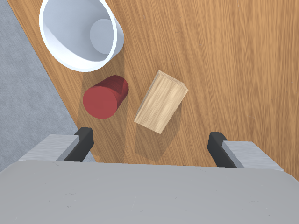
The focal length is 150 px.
The block at pixel 160,102 appears at a camera distance of 197 mm.
Given the cylinder at pixel 105,97 and the surface at 251,94, the farther one from the lens is the surface at 251,94.
Looking through the camera, the surface at 233,86 is about 224 mm away.
The scene depth at the cup at pixel 80,32 is 186 mm.
The distance from the camera to the surface at 206,138 comes out to 260 mm.
Along the camera's viewing axis, the surface at 279,93 is 223 mm out.
Comparing the surface at 135,84 with the surface at 154,95, the object at greater depth is the surface at 135,84.
In the real scene, the block at pixel 160,102 and the cup at pixel 80,32 are separated by 129 mm, point to point.
